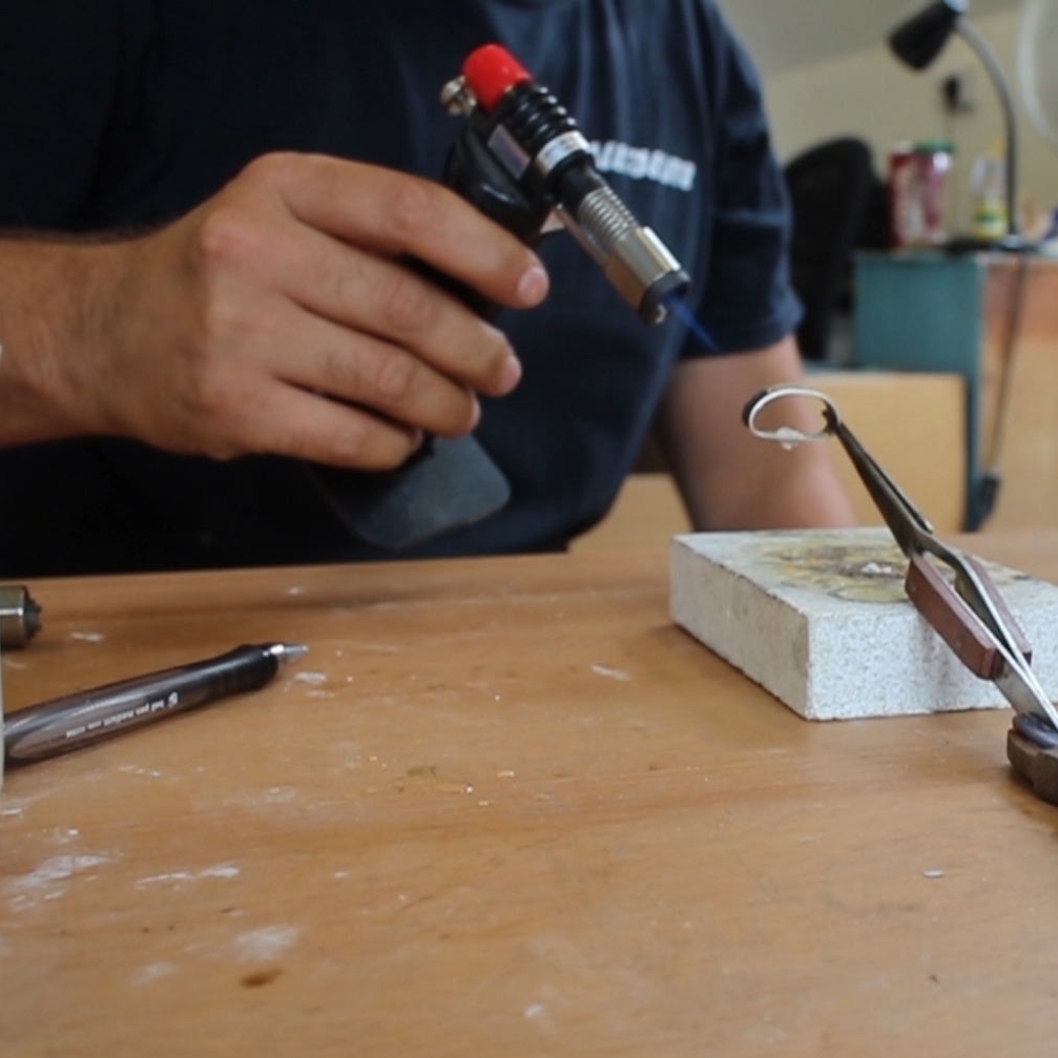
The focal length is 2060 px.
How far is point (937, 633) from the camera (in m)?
0.537
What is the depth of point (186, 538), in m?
0.961
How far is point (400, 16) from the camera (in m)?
0.910
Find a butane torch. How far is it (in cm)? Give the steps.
Location: (523, 203)
Opposite edges: (406, 545), (567, 113)
Span in pixels = √((567 − 406)² + (545 − 113)²) = 461 px
Real span ≈ 14.3 cm
Depth = focal length × real span ÷ span in pixels = 2060 × 14.3 ÷ 461 = 63.9 cm
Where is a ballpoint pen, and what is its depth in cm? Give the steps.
Location: (138, 703)
Opposite edges: (4, 744), (303, 650)
Span in pixels = √((303 − 4)² + (744 − 650)²) = 313 px
Real span ≈ 7.8 cm
Depth = focal length × real span ÷ span in pixels = 2060 × 7.8 ÷ 313 = 51.3 cm
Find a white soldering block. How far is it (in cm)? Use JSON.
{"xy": [856, 624], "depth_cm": 53.4}
